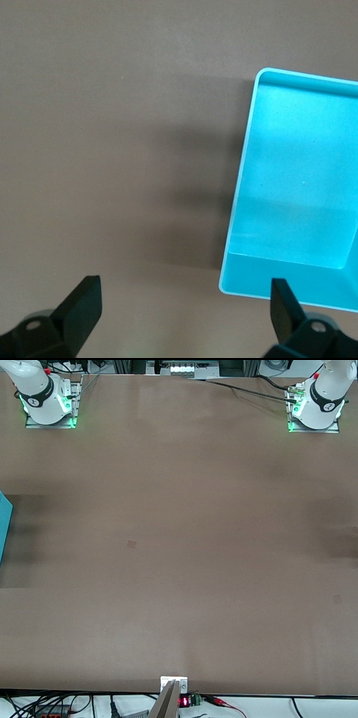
**Question:** How big is the sideways gap from the hand to the box at (317, 202), and which way, in inches? Reply in plain English.
**Answer:** Around 7.8 inches right.

**Question:** Along the gripper's forward direction, how far do the fingertips have left to the box at (317, 202), in inches? Reply in plain English.
**Answer:** Approximately 12.5 inches.

